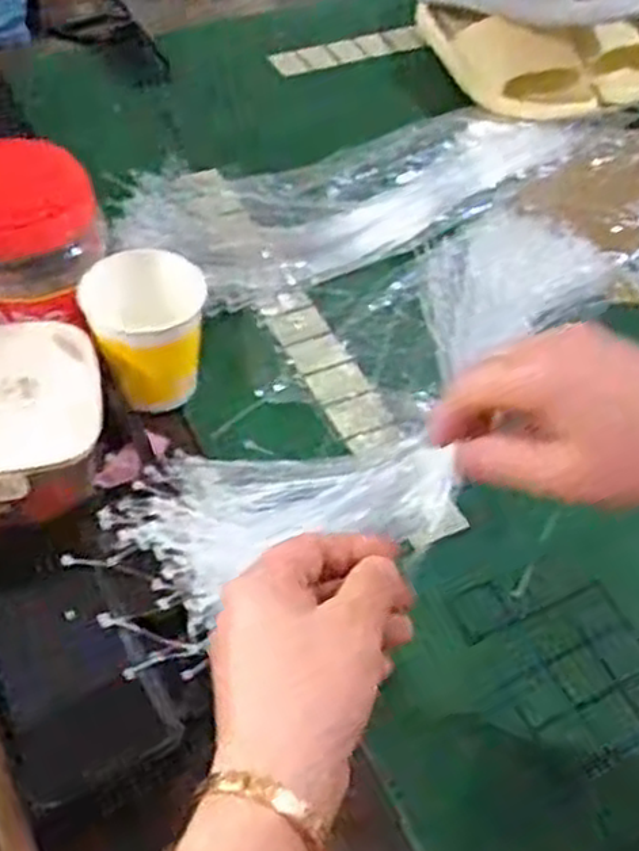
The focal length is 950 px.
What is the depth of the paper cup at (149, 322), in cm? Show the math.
Opposite edges: (142, 249), (142, 412)
Actual size ≈ 10.1 cm
Size in the image = 412 − 249 = 163 px
Depth = focal length × actual size / size in the image = 950 × 10.1 / 163 = 58.9 cm
